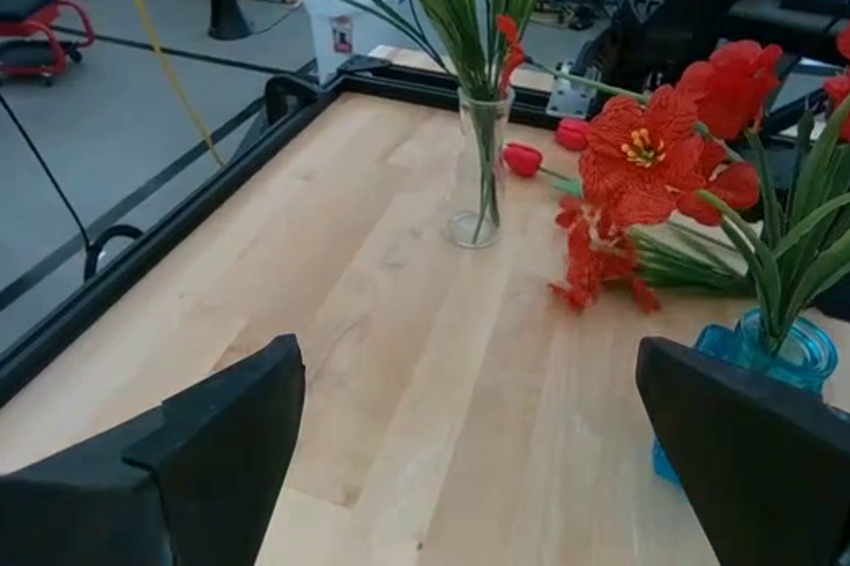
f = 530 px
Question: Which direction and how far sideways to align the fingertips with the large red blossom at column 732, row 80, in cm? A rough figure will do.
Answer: right 10

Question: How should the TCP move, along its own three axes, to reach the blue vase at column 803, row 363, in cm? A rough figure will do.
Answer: right 18; down 7; forward 14

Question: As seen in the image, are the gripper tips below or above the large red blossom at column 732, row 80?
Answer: Below

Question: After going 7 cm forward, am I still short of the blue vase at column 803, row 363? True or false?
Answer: True

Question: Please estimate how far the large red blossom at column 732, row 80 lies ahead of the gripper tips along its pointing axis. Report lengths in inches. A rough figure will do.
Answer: 4

